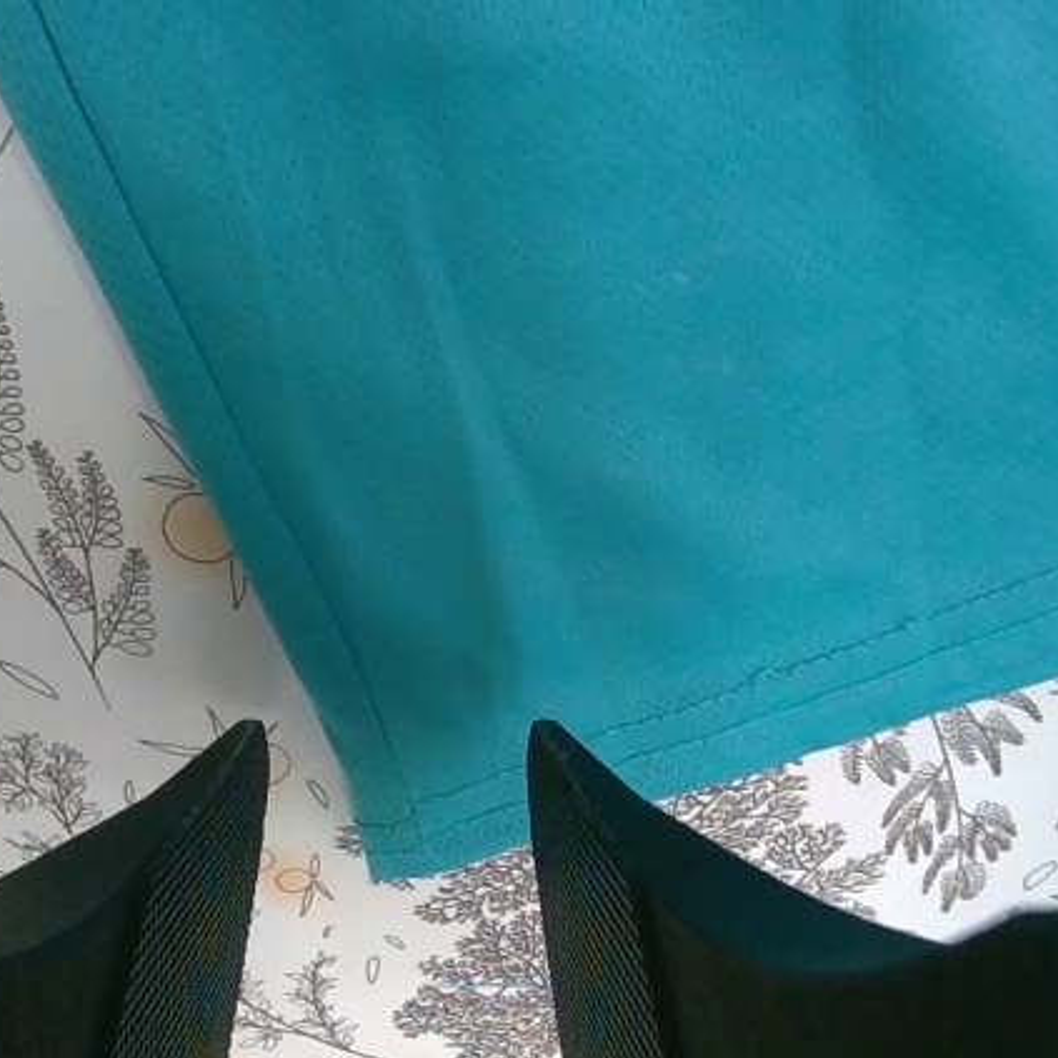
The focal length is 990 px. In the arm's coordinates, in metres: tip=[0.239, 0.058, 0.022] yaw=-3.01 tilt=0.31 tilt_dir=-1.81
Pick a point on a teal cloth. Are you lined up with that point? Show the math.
Teal cloth: pixel (694, 381)
Where the gripper would land: (387, 690)
Error right in the picture ≈ 0.044 m
Error up in the picture ≈ 0.050 m
Picture right, in the arm's axes = (cos(yaw), sin(yaw)) = (cos(-3.01), sin(-3.01)) = (-0.991, -0.131)
Picture up, in the arm's axes = (-sin(yaw), cos(yaw)) = (0.131, -0.991)
Move = error right × picture right + error up × picture up = 0.044 × (-0.991, -0.131) + 0.050 × (0.131, -0.991) = (-0.037, -0.055) m
Goal = tip + move = (0.239, 0.058) + (-0.037, -0.055) = (0.202, 0.003) m
Distance to move = √((-0.037)² + (-0.055)²) = 0.066 m
Lined up (within 0.02 m)? 0.066 ≥ 0.02, so no
